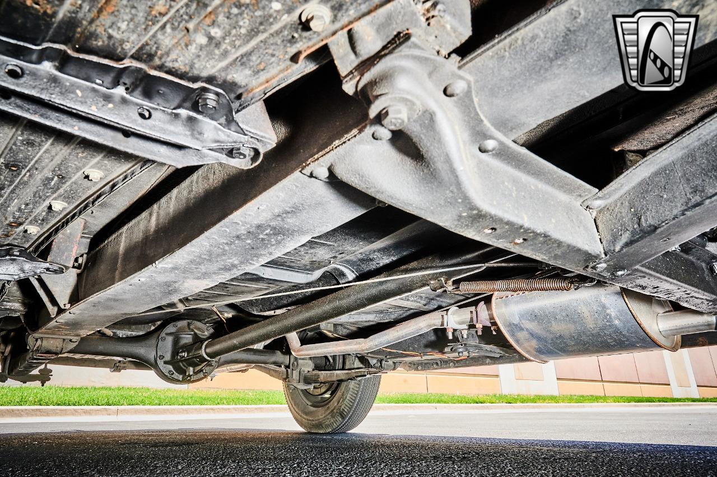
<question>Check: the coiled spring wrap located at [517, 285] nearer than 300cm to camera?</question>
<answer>yep</answer>
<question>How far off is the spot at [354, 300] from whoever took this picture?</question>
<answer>121.4cm or so.</answer>
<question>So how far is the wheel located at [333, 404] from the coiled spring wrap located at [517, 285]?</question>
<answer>Roughly 140.1cm in a straight line.</answer>
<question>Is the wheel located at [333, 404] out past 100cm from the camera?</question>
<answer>yep</answer>
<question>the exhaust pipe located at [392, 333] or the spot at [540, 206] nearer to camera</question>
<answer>Should be the spot at [540, 206].</answer>
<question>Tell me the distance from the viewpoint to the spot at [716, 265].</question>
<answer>It's about 105.2cm away.</answer>
